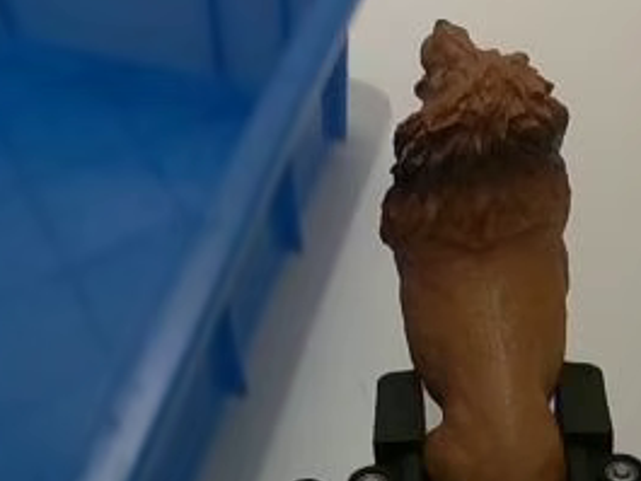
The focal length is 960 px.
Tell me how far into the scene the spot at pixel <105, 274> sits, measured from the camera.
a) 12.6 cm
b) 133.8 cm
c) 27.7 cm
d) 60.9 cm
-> c)
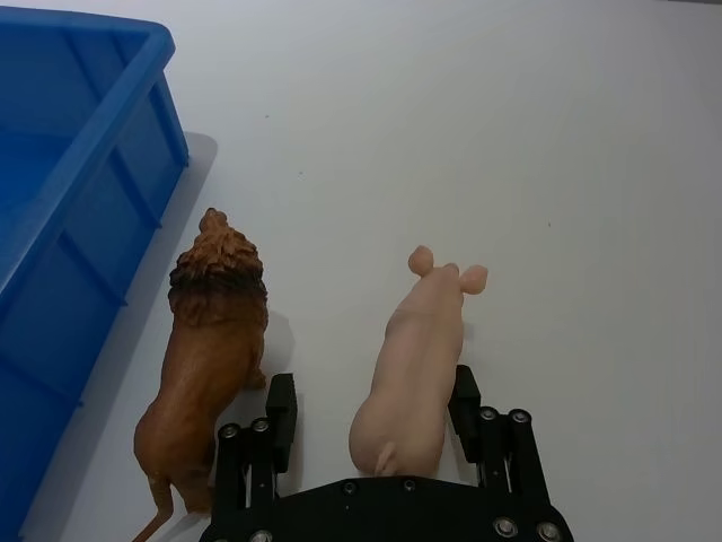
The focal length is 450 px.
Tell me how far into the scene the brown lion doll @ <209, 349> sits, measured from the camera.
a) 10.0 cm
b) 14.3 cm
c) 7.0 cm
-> b)
